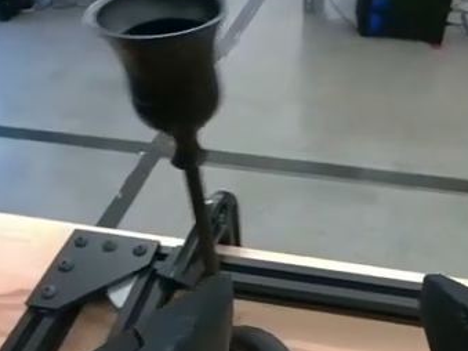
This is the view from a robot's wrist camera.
gripper translation to the black stemmed holder at (156,21) - 1.8 in to the left; 2.5 in up; 1.3 in forward.
